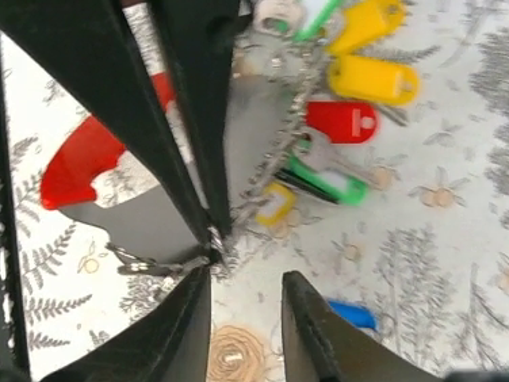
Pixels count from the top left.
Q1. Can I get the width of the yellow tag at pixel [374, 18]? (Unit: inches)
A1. 0.8 inches.

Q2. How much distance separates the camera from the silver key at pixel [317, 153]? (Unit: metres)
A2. 0.278 metres.

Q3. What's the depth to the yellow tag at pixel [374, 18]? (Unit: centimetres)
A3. 27.6 centimetres.

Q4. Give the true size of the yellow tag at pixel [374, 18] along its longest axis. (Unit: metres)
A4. 0.038 metres.

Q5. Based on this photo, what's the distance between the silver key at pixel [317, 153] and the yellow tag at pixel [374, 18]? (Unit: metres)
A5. 0.077 metres.

